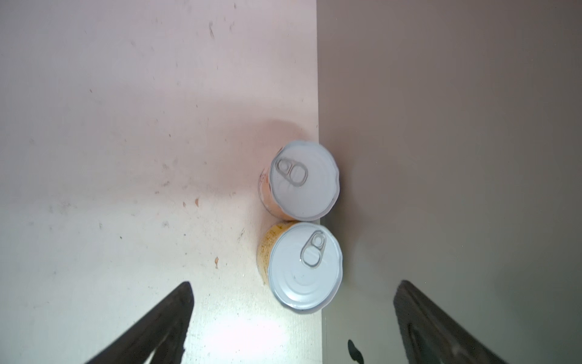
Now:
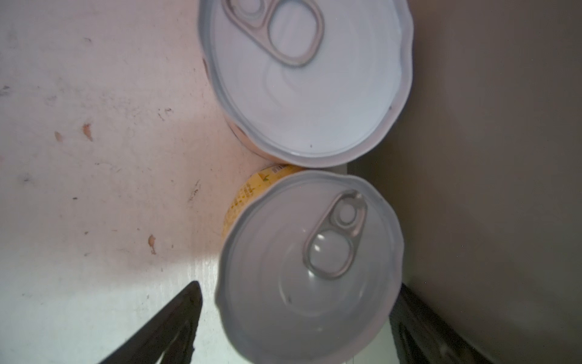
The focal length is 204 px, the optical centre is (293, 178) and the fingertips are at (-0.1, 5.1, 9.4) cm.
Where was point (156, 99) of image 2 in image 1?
[229, 188]
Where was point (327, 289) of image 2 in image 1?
[311, 272]
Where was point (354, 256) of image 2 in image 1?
[321, 257]
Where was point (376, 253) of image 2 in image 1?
[331, 257]
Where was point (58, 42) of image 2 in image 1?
[193, 163]
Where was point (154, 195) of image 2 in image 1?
[221, 235]
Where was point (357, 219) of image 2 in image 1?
[322, 242]
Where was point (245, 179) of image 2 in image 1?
[267, 228]
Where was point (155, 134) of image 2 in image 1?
[226, 204]
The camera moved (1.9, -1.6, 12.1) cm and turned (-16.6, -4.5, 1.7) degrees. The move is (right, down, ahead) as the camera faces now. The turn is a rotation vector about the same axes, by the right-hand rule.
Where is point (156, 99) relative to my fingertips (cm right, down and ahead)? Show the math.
Same point in image 1: (229, 188)
Lens distortion: small
With the camera's turn undone = (229, 188) rotated by (16.6, 4.5, -1.7) degrees = (244, 130)
Disparity in x = 244 - 156 = 88 px
Pixels from centre = 244 - 293 = -49 px
Depth = (focal length * move right - pixels from centre * move ahead) / disparity = (204 * 1.9 - (-49) * 12.1) / 88 = (387.6 - (-592.9)) / 88 = 980.5 / 88 = 11.1 cm
Right of the camera: about -7.5 cm
Down from the camera: about -4.1 cm
Offset = (right, down, depth) - fingertips = (-7.5, -4.1, 11.1) - (-0.1, 5.1, 9.4) = (-7.4, -9.2, 1.7) cm
Between the fingers? no
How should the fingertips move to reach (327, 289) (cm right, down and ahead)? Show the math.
Same point in image 1: (311, 272)
Lens distortion: small, but non-square pixels can throw off triangulation
Estimated depth: about 7.8 cm
Right of the camera: about 1.3 cm
Down from the camera: about 4.0 cm
Offset = (right, down, depth) - fingertips = (1.3, 4.0, 7.8) - (-0.1, 5.1, 9.4) = (1.4, -1.1, -1.6) cm
Between the fingers? maybe
